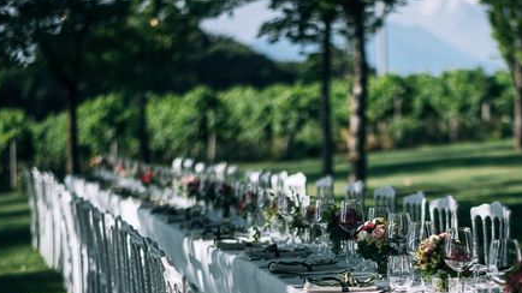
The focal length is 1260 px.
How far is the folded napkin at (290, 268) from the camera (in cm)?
678.5
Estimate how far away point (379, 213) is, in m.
7.08
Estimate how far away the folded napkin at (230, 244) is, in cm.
838.3
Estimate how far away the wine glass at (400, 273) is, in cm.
577.0
